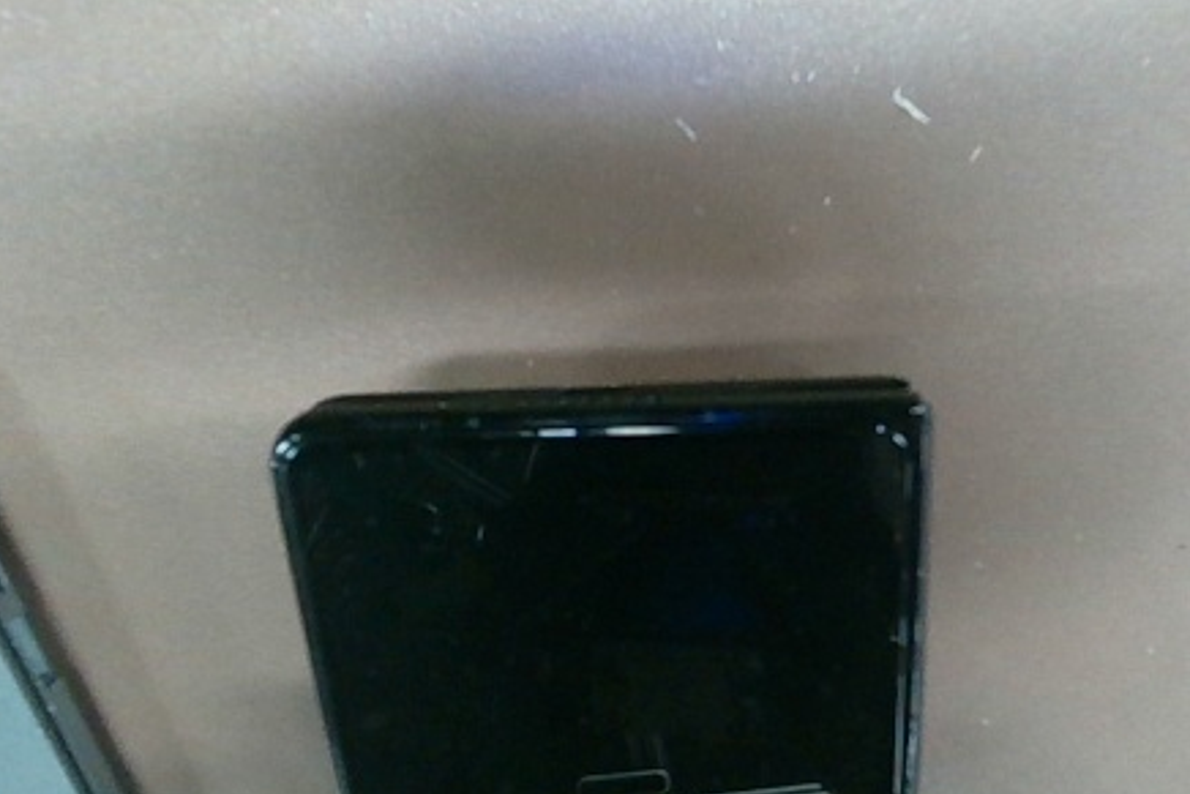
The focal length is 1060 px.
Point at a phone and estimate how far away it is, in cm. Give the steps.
Position in the image: (612, 618)
Edge pixels: (339, 776), (912, 776)
Size in pixels = 912 - 339 = 573 px
Real size ≈ 7.0 cm
Distance from the camera = focal length × real size / size in pixels = 1060 × 7.0 / 573 = 12.9 cm
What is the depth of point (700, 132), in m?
0.136
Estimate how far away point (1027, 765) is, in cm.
17.6
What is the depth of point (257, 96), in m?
0.134
